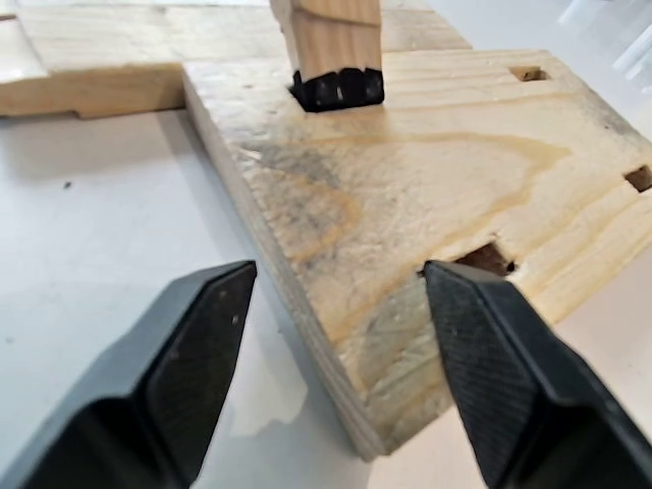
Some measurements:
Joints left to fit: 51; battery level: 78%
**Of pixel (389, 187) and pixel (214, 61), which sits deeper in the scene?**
Pixel (214, 61)

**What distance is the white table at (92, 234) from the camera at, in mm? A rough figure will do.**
108 millimeters

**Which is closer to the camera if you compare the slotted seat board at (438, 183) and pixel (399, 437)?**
Pixel (399, 437)

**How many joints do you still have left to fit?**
I have 51 joints left to fit.

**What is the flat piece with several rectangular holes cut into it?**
A wooden board

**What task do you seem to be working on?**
Assembling a wooden stool or similar furniture

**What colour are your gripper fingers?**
Black

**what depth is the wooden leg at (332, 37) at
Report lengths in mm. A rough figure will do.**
122 millimeters

